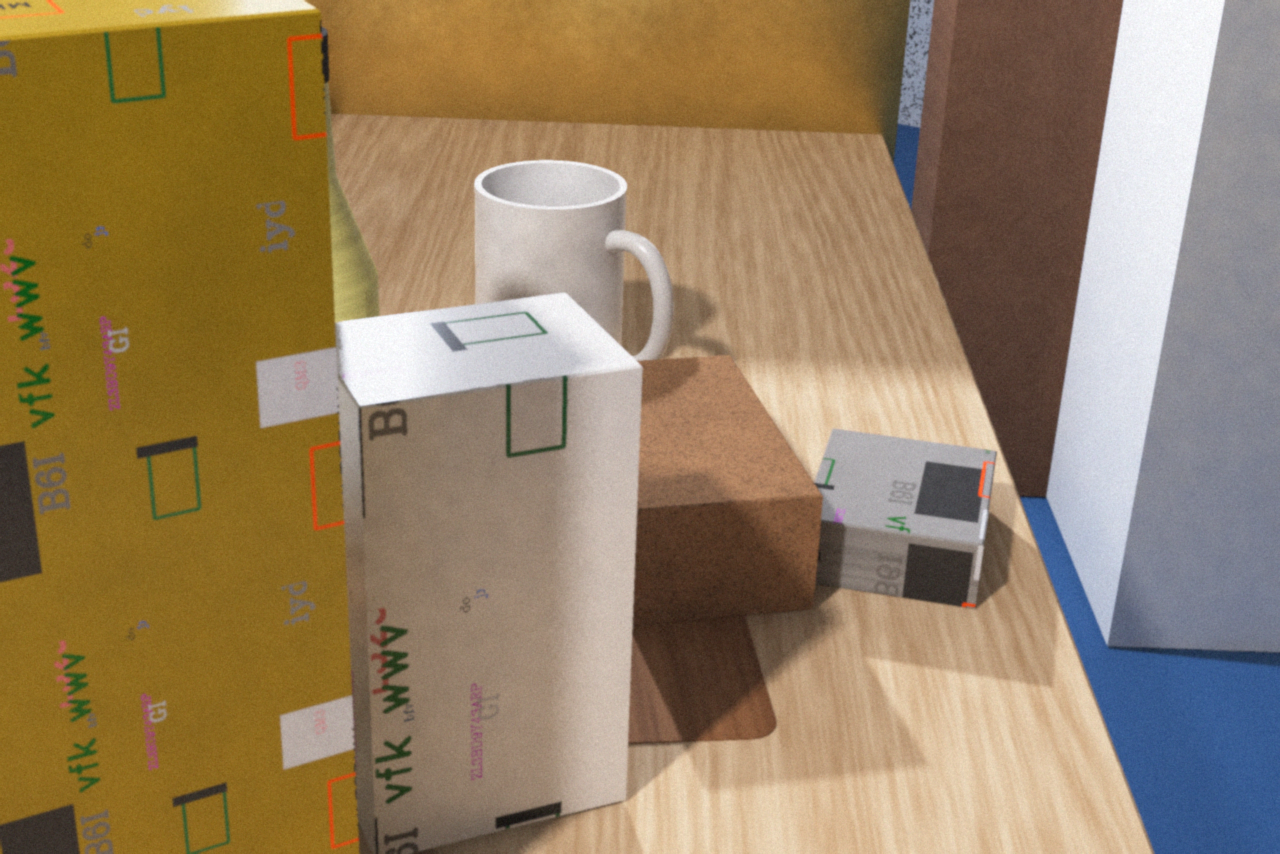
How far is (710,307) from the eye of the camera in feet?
3.338

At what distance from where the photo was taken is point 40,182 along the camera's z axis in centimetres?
37.9

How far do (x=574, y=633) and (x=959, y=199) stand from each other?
1.707 meters

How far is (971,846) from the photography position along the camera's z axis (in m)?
0.594

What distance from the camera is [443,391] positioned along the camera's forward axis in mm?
512

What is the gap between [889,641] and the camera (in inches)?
27.78

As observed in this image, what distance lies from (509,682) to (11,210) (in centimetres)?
24.5

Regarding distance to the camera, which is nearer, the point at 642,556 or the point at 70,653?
the point at 70,653

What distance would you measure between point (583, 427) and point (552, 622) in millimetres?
69

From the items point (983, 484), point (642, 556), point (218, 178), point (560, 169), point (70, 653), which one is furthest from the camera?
point (560, 169)

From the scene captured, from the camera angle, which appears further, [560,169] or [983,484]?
[560,169]

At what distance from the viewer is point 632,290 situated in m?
1.037

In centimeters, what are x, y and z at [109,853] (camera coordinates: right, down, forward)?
(-13.9, 11.1, 45.8)

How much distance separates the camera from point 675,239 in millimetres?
1118

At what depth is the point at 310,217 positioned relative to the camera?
0.414 meters

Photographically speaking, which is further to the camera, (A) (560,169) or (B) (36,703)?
(A) (560,169)

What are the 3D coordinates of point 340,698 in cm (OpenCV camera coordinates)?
(-8.1, 7.4, 47.6)

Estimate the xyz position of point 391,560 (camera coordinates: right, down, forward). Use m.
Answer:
(-0.075, 0.040, 0.527)

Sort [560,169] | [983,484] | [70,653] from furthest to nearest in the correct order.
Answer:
1. [560,169]
2. [983,484]
3. [70,653]

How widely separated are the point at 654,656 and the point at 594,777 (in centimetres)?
9.9

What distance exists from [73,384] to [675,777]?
295 mm

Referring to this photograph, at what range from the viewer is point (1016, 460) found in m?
2.344

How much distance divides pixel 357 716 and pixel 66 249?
0.226 meters
